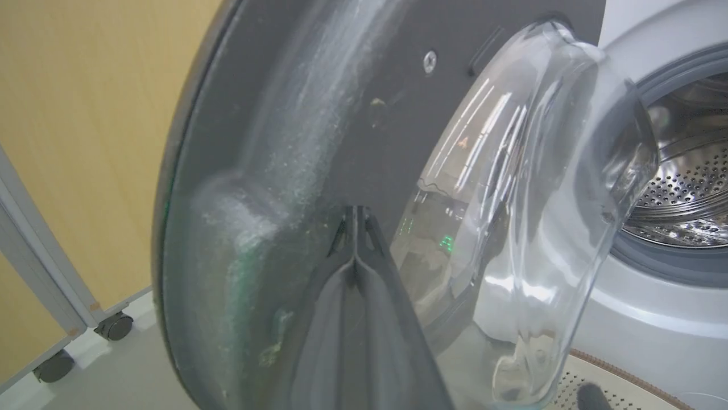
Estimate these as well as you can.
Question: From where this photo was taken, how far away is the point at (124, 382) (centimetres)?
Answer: around 56.6 cm

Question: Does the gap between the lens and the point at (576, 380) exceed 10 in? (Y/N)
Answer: Y

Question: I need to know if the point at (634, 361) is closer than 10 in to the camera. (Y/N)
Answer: N

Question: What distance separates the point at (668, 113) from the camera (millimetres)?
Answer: around 339 mm

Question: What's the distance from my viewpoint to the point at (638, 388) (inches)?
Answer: around 17.0 in

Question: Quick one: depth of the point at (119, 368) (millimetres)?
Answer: around 592 mm

